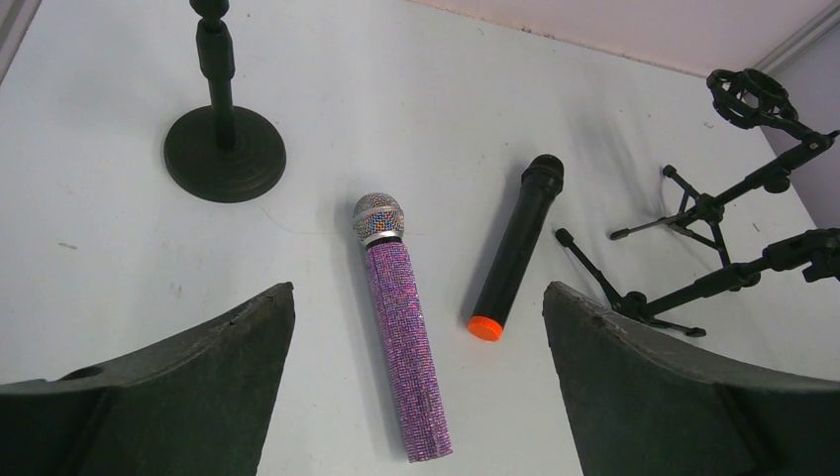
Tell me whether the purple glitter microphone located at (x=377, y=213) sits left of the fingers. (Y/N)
Y
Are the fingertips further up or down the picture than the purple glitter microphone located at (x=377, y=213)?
down
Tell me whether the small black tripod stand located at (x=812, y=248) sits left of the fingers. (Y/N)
N
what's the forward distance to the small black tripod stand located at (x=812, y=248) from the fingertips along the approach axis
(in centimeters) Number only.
11.1
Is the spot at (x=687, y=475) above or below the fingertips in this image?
below
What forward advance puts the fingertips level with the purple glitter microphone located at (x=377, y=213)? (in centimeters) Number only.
19.0
